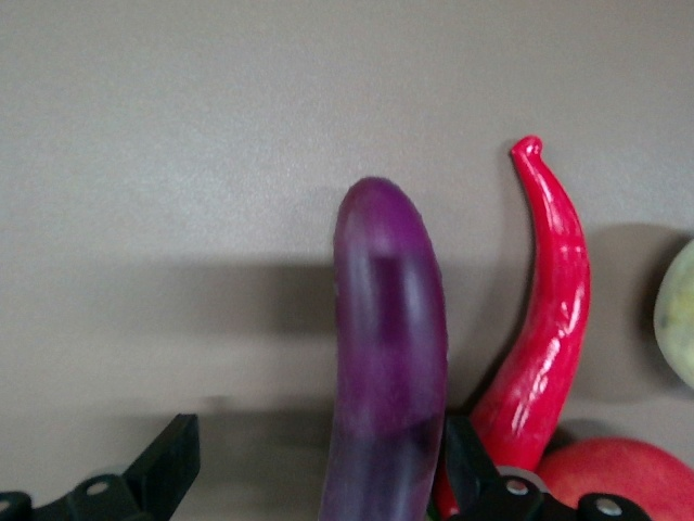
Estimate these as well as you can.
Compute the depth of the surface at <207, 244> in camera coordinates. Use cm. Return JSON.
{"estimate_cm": 16.7}
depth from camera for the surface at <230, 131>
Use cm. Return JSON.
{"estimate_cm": 16.5}
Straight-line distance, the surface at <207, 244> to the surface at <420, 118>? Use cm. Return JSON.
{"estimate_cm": 10.1}
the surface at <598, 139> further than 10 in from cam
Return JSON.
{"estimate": false}
